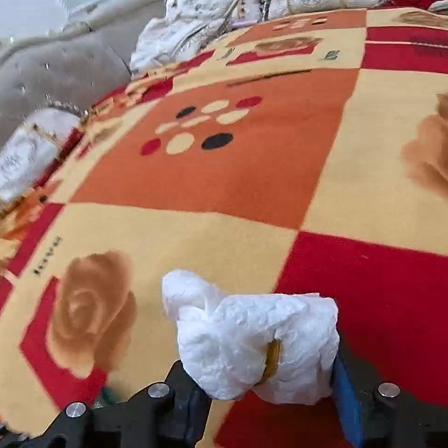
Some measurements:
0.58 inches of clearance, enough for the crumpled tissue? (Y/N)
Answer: N
